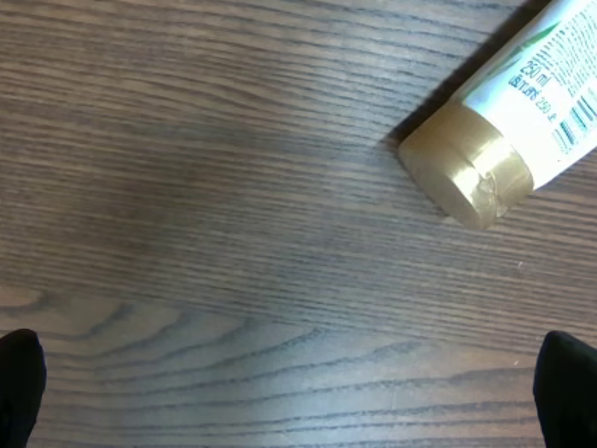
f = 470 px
How far are you from the cap? Measure from the fingertips. -> The gap between the jaw tips and the cap is about 11.0 cm.
In this image, is the barcode less than 9.6 cm from the tips of the fingers? -> no
